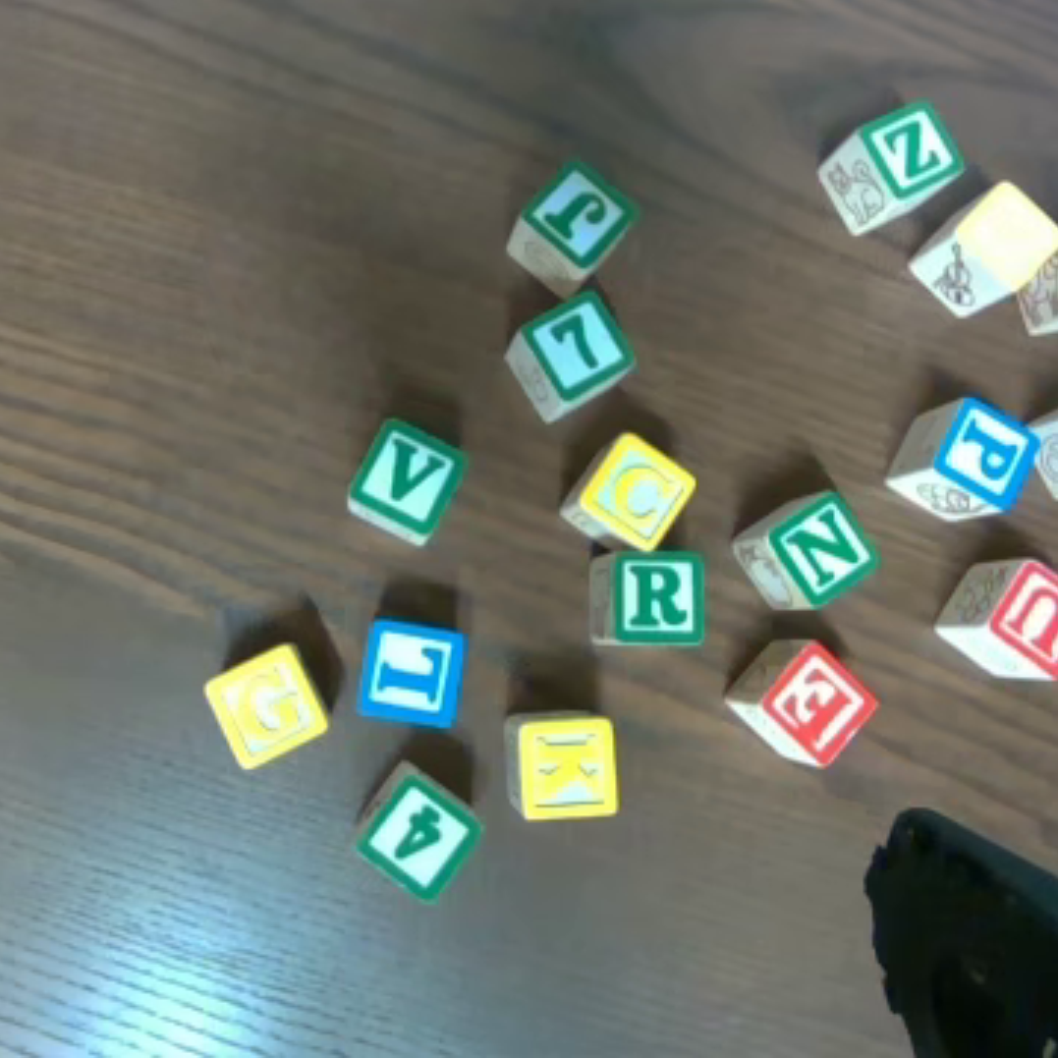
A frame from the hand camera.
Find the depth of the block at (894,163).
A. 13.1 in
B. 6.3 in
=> A
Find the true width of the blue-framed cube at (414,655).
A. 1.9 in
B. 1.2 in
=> B
